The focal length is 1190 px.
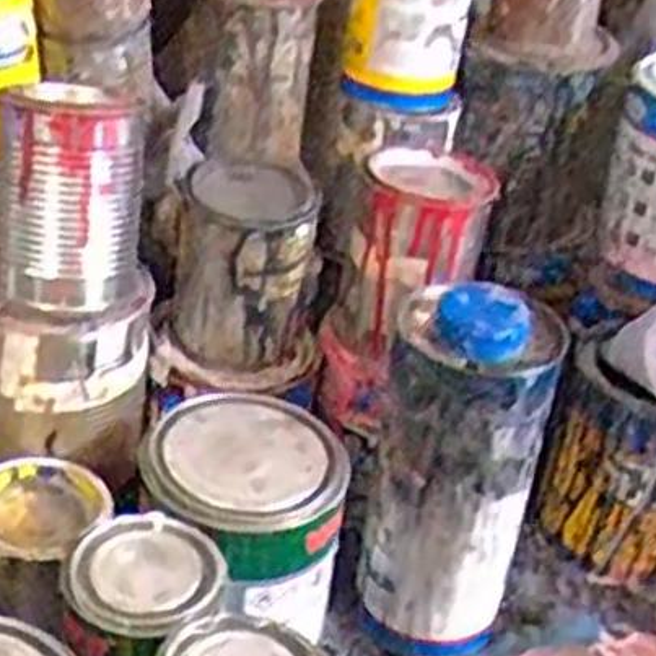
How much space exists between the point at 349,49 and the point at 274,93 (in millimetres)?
73

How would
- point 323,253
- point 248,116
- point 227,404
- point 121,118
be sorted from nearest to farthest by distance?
point 121,118
point 227,404
point 248,116
point 323,253

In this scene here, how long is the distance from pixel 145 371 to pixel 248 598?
147mm

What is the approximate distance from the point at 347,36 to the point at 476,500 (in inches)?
12.23

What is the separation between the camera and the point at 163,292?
0.671m

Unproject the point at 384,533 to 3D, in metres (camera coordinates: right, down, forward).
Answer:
(0.031, 0.111, 0.646)

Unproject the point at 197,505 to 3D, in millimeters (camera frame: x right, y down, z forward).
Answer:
(-64, 87, 578)

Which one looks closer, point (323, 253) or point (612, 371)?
point (612, 371)

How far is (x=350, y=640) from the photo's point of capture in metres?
0.680

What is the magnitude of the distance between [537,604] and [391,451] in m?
0.188

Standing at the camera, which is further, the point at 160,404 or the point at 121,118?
the point at 160,404

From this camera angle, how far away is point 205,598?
519mm

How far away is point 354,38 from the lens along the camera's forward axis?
740 mm

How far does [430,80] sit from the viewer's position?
744mm

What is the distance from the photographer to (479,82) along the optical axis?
0.764 metres

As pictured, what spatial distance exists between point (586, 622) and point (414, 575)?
11.6 cm

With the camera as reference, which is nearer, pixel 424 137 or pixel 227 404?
pixel 227 404

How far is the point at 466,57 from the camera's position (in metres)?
0.759

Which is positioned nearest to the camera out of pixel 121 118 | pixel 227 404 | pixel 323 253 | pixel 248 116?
pixel 121 118

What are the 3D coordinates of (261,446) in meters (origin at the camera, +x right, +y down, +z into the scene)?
(-0.034, 0.061, 0.608)

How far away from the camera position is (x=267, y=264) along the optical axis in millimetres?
631

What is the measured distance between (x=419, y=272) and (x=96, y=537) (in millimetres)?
225

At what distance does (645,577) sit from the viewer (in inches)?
29.09
